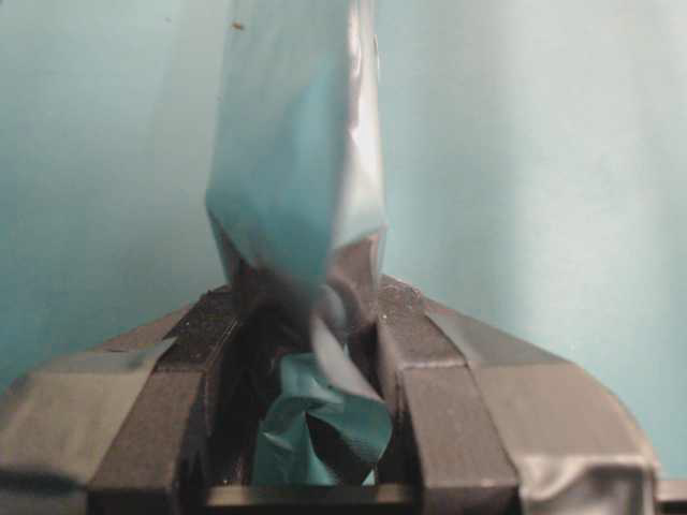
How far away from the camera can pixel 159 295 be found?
0.538ft

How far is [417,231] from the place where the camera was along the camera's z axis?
17.8cm

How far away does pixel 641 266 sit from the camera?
17.7 centimetres

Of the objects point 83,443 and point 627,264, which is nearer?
point 83,443

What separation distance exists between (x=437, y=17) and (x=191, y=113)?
3.33 inches

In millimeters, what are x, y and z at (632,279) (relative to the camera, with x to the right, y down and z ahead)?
(77, 7, 175)

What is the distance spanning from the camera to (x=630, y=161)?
19.3 cm

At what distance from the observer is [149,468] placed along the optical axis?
73 millimetres

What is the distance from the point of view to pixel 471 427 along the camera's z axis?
0.077 meters

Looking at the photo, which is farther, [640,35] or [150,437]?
[640,35]

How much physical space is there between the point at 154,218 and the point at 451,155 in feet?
0.270

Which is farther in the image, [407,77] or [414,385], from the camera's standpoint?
[407,77]

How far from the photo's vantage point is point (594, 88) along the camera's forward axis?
0.674 feet

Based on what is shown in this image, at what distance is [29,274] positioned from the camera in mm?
165

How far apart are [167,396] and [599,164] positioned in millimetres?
149

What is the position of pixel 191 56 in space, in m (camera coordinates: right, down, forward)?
(-0.041, -0.057, 0.199)

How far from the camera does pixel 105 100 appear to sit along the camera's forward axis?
19.1 cm

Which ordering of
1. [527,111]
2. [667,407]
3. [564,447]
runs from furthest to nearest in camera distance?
[527,111] → [667,407] → [564,447]

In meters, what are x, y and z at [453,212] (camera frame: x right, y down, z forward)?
(0.032, -0.011, 0.181)

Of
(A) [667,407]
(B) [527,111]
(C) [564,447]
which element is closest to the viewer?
(C) [564,447]

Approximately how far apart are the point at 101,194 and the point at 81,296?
0.029m

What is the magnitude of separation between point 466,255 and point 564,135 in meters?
0.051

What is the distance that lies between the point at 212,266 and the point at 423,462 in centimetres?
10.5
